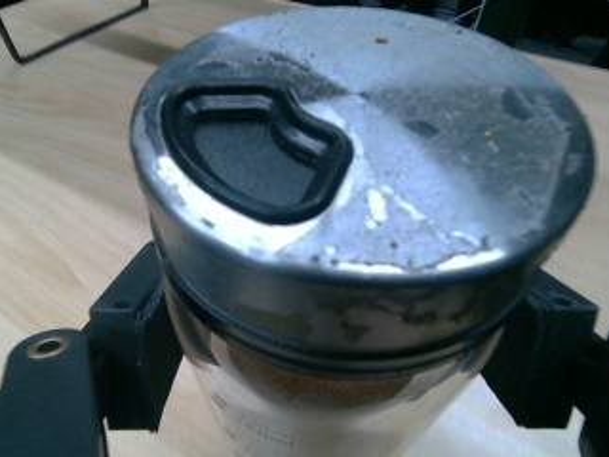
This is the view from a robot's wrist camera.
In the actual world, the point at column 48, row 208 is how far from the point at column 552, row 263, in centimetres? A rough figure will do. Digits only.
35
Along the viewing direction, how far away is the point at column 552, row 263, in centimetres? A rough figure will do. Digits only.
27
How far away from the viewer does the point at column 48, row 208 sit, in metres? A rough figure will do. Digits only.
0.29
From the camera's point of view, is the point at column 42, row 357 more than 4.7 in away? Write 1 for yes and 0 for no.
0
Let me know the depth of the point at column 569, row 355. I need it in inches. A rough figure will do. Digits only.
3
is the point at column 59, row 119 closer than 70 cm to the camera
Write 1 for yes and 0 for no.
1
